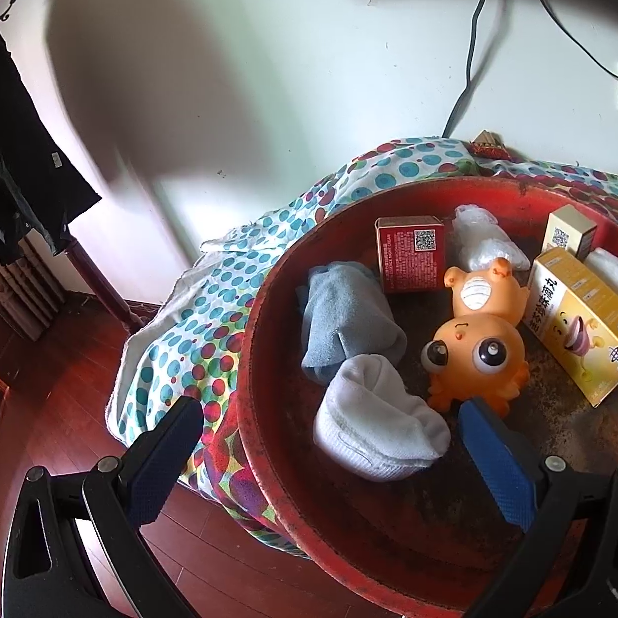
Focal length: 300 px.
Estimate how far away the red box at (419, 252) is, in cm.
19.0
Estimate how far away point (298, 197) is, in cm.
56.3
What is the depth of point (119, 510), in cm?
4.4
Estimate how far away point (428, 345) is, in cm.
14.7
